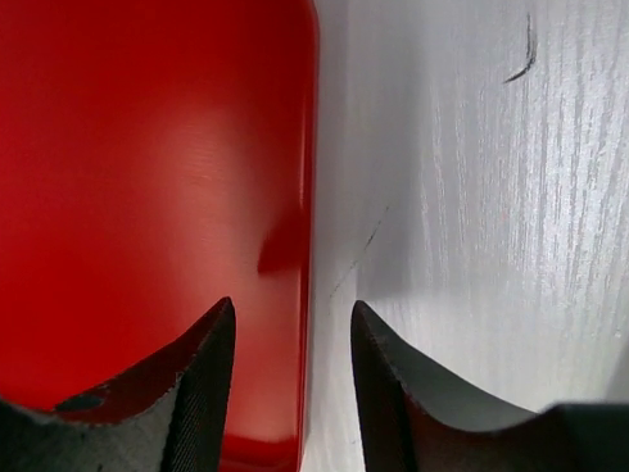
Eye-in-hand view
Estimate the true distance between the point at column 354, row 78 and the point at column 452, row 1.
Answer:
0.028 m
How far away does the point at column 301, row 45 sit from the point where this was shot?
Answer:
0.123 m
What distance is there between the point at column 132, row 269 and the point at column 301, row 45?
Answer:
0.092 m
Can you estimate how far the point at column 420, row 466 is from the point at column 571, row 361?
Answer:
0.110 m
The point at column 571, row 361 — depth?
Answer:
0.150 m
